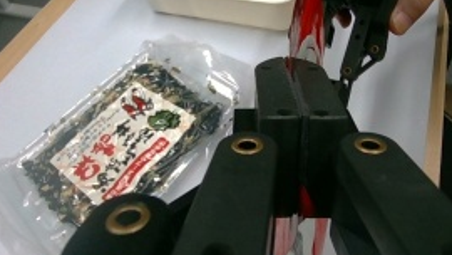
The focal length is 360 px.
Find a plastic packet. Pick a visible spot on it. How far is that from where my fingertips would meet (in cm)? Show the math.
Where the fingertips would meet: at (278, 90), depth ≈ 10.8 cm
Plastic packet: at (138, 135), depth ≈ 36.1 cm
Ahead = object depth − fingertip depth = 36.1 − 10.8 = 25.3 cm
Right of the fingertips ≈ -12.9 cm
Down from the fingertips ≈ 3.3 cm
Distance = √(ahead² + right² + down²) = √(25.3² + (-12.9)² + 3.3²) = 28.6 cm
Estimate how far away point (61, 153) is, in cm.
36.4
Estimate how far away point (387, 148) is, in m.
0.077
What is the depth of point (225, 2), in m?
0.424
